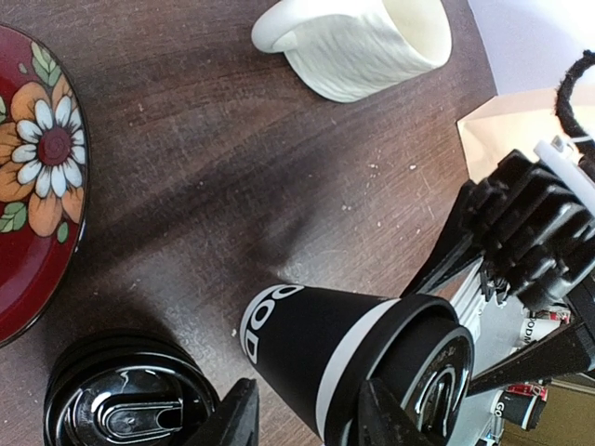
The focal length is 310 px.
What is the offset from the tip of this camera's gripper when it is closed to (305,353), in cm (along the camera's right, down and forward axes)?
(-0.1, -0.1, 3.4)

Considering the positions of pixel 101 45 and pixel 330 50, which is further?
pixel 330 50

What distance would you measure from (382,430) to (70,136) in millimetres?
164

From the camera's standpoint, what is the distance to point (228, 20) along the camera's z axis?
0.168 m

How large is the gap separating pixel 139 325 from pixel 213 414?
0.345ft

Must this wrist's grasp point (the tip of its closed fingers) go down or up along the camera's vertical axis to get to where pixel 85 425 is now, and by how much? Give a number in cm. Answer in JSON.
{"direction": "down", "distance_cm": 3.7}

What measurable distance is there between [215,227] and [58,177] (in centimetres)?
9.2

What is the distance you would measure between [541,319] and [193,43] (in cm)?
87.4

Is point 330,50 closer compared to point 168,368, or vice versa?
point 168,368

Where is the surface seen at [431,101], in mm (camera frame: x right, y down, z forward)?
(143, -148, 315)

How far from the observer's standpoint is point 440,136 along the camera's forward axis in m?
0.327

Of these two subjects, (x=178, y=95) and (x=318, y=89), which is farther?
(x=318, y=89)

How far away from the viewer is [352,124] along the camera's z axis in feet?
0.783

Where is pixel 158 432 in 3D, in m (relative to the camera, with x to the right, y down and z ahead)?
(-0.076, 0.103, 0.126)

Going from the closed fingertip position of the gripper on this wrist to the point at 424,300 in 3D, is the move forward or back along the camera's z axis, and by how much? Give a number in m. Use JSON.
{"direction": "forward", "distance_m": 0.027}

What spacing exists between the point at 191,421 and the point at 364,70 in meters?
0.224

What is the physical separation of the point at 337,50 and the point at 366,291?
18.7 cm

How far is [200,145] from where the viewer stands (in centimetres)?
16.7

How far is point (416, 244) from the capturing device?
301 millimetres

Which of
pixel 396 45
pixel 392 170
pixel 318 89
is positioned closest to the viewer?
pixel 396 45

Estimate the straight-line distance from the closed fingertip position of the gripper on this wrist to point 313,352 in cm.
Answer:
3.0

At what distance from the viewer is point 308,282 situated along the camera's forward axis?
22.0 cm

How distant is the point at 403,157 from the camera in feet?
0.922

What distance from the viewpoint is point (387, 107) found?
26.6cm

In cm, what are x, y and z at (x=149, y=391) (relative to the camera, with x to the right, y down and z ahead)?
(-7.7, 7.8, 12.6)

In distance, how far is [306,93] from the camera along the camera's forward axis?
21.0 centimetres

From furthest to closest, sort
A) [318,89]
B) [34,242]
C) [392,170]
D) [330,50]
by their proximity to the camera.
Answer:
1. [392,170]
2. [318,89]
3. [330,50]
4. [34,242]
